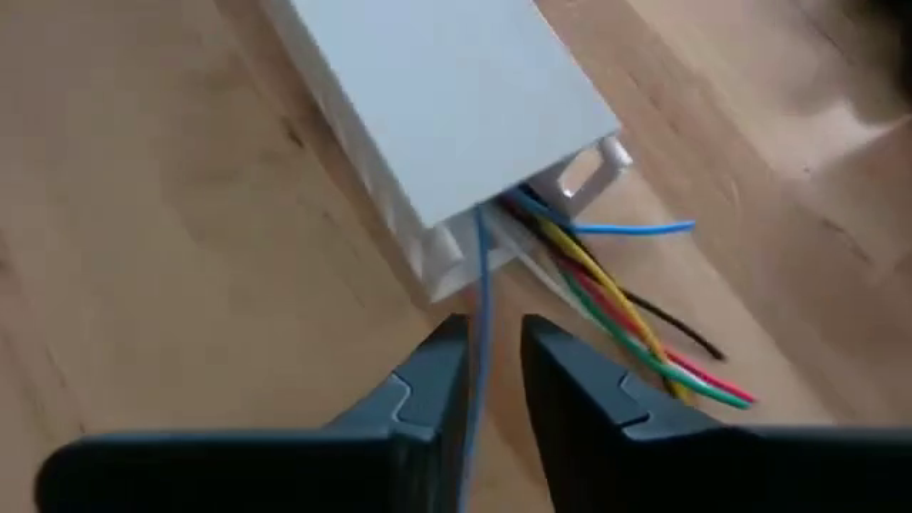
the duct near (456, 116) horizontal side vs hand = left
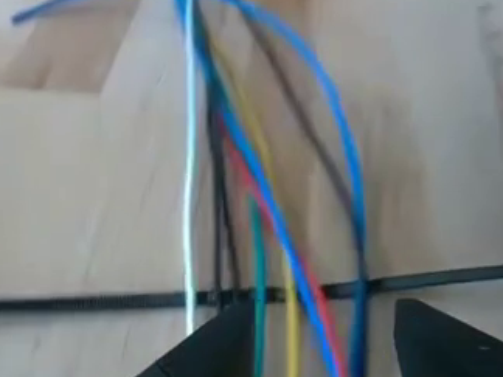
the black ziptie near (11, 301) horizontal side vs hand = left
